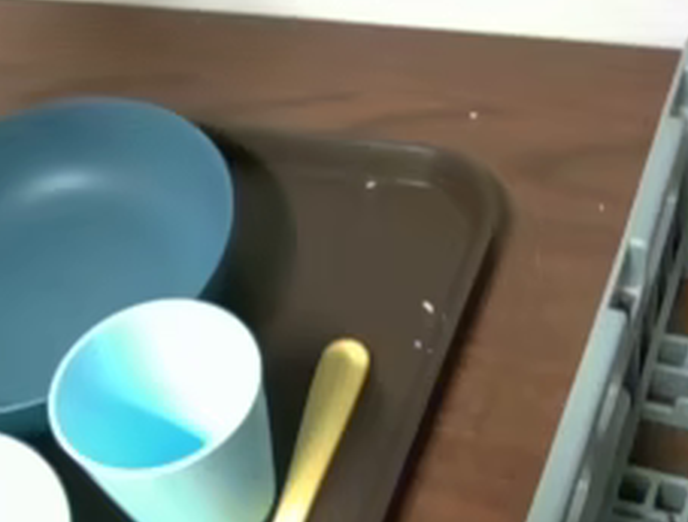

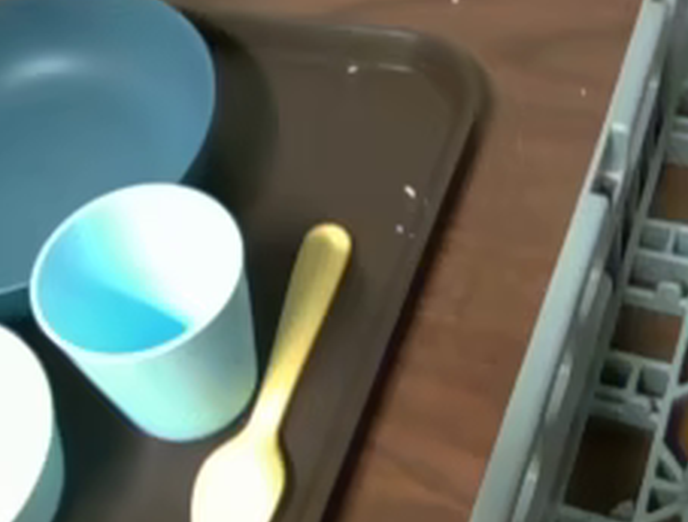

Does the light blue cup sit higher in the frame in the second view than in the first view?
yes
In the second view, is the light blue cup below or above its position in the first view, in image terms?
above
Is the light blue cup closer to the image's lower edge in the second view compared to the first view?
no
